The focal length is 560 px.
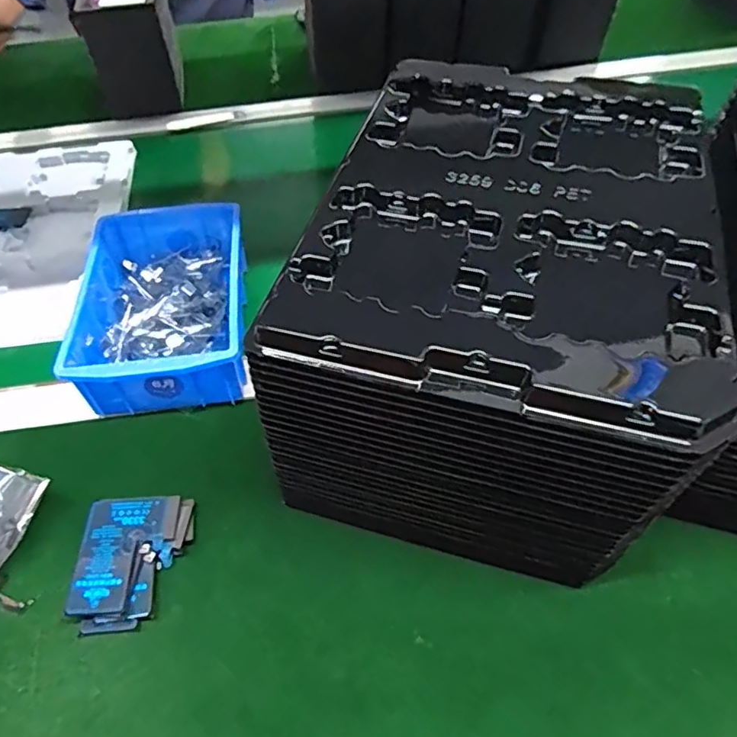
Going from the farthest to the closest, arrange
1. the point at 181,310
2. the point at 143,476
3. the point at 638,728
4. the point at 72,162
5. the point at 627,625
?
the point at 72,162 > the point at 181,310 > the point at 143,476 > the point at 627,625 > the point at 638,728

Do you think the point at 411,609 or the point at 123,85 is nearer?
the point at 411,609

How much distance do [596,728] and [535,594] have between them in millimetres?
74

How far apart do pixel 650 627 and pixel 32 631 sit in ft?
1.253

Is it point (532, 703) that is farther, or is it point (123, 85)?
point (123, 85)

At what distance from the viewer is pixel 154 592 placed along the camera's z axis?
0.347 m

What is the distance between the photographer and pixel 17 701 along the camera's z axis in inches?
12.19

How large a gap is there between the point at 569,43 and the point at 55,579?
886 mm

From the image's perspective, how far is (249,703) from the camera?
1.017ft

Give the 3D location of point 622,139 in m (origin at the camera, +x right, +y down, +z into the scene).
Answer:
(0.173, -0.157, 0.403)

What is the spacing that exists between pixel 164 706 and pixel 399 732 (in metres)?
0.135

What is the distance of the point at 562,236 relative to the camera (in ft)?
1.037

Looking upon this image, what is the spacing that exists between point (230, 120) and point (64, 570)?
1.986ft

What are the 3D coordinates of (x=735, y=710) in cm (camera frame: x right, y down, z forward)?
(20.0, 18.8, 31.6)

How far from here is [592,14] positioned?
0.785 metres

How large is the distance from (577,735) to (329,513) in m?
0.187

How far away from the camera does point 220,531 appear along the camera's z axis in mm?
381

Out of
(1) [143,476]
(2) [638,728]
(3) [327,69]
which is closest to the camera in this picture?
(2) [638,728]

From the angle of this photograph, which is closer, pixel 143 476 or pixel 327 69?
pixel 143 476

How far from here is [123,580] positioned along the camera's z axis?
1.104ft

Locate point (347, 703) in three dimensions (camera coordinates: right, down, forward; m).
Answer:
(-0.013, 0.192, 0.312)

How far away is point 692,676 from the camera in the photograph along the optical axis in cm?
32.8

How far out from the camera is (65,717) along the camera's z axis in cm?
30.4
